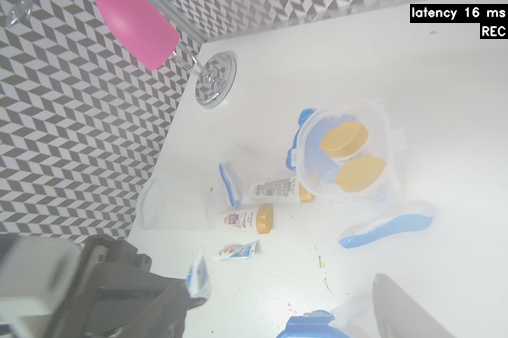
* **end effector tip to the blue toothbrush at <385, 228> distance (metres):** 0.202
